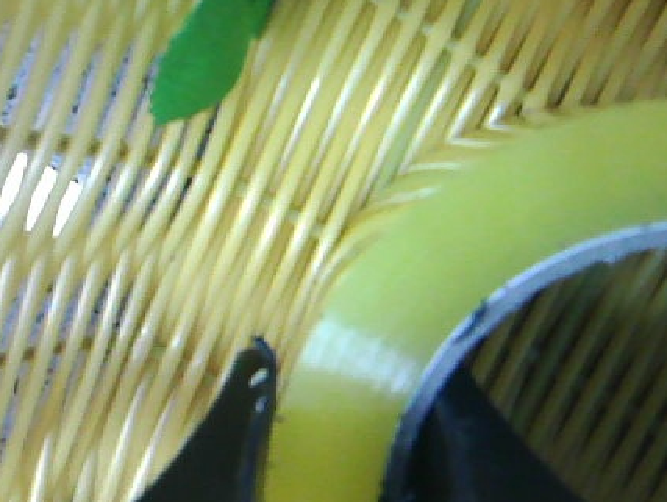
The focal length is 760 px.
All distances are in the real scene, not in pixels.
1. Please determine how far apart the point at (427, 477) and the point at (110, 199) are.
7.3 centimeters
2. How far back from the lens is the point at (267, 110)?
14.2 centimeters
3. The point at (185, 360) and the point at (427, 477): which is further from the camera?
the point at (185, 360)
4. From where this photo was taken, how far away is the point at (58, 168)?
12.3 centimeters
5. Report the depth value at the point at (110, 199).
13.3 centimeters
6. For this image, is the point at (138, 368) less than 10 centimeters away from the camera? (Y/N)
N
